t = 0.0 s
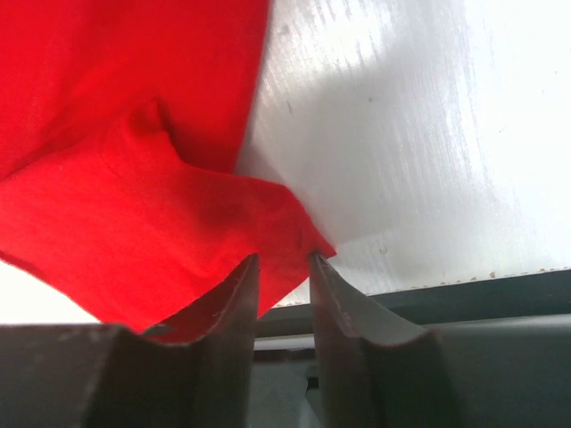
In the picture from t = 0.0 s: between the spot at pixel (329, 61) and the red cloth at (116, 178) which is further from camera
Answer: the red cloth at (116, 178)
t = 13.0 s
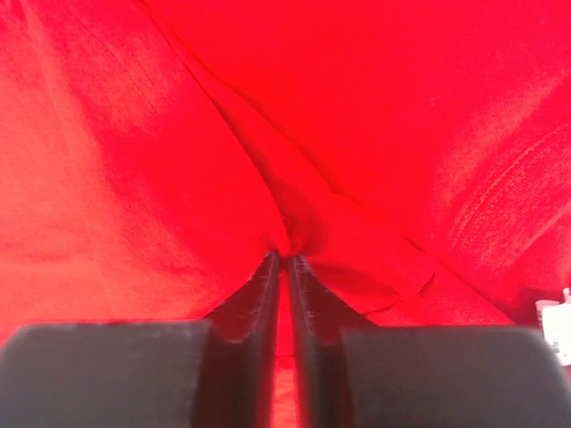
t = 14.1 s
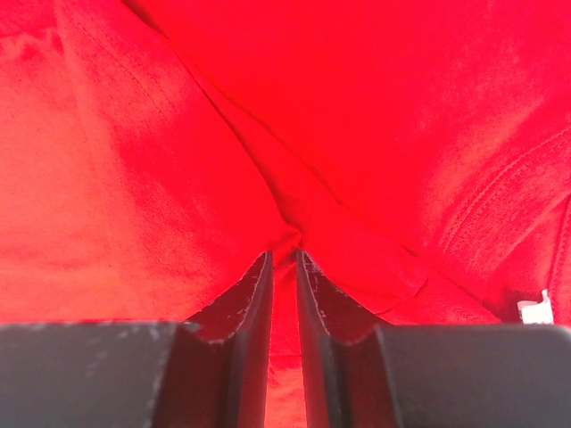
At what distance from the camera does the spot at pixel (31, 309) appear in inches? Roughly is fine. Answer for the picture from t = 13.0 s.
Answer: 8 inches
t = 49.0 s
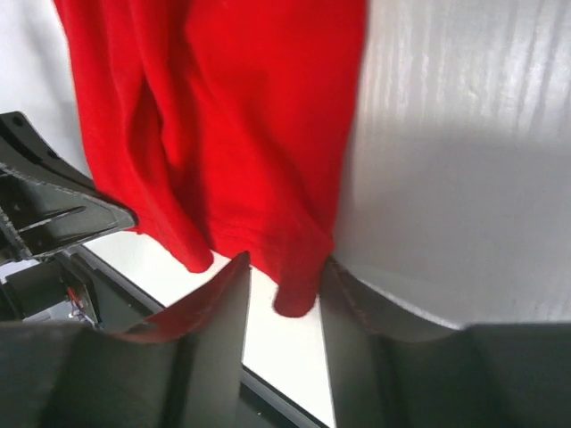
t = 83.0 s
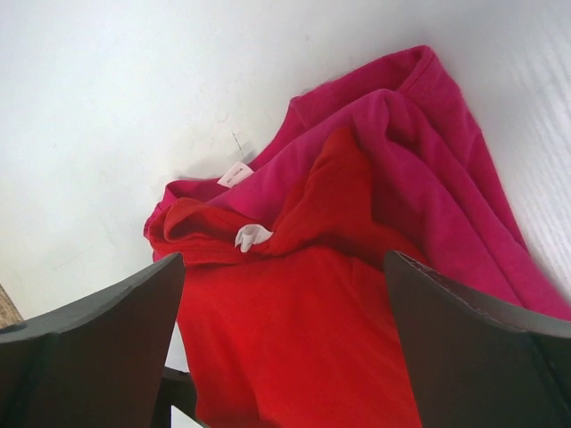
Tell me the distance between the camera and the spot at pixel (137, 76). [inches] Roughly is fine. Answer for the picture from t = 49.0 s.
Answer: 6 inches
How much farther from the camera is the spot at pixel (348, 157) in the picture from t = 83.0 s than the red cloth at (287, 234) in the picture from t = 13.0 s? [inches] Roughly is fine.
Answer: 1 inch
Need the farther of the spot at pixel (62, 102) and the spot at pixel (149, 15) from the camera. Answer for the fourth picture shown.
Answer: the spot at pixel (62, 102)
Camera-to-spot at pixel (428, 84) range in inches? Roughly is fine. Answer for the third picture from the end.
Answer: 5 inches
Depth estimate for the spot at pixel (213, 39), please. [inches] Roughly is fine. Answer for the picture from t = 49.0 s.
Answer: 5 inches
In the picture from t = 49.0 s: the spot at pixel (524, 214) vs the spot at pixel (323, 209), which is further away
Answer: the spot at pixel (323, 209)
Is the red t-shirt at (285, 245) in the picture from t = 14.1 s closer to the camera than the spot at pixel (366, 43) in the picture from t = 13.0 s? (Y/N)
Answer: N
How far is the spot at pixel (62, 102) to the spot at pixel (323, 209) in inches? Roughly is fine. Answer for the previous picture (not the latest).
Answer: 11 inches
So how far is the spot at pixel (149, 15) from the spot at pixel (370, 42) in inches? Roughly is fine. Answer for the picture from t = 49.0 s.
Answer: 3 inches
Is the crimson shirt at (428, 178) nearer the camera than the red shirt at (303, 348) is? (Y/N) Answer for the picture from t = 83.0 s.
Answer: Y
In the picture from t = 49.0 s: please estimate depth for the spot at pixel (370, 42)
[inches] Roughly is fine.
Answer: 4 inches
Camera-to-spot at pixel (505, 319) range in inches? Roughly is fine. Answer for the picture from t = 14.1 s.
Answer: 6 inches
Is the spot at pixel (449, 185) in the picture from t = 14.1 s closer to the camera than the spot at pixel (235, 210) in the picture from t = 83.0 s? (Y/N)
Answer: Y
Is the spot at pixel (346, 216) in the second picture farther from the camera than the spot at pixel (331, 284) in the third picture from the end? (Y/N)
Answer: Y
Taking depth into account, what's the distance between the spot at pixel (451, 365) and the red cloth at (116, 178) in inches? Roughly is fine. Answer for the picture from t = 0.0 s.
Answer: 6 inches
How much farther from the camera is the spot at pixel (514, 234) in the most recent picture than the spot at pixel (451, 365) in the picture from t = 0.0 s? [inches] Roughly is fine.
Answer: 6 inches
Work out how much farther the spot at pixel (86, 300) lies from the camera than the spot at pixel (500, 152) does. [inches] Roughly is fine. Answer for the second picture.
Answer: 3 inches
